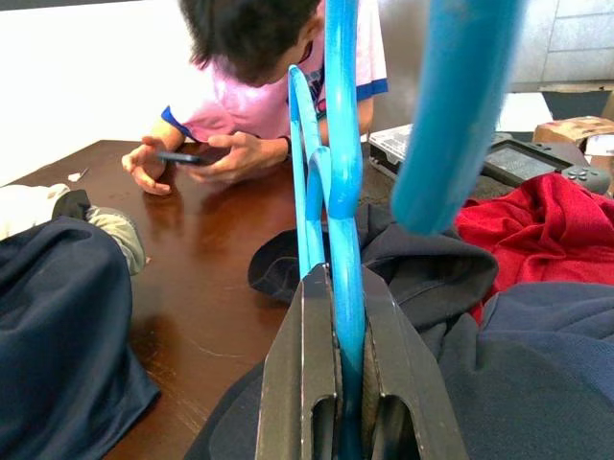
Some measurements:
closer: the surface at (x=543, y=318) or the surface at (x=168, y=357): The surface at (x=543, y=318).
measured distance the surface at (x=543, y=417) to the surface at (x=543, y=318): 3.9 inches.
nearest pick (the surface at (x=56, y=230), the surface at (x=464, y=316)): The surface at (x=464, y=316).
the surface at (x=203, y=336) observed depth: 14.3 inches.
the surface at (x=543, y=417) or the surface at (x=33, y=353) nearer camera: The surface at (x=543, y=417).
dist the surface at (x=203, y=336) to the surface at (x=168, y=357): 1.4 inches.
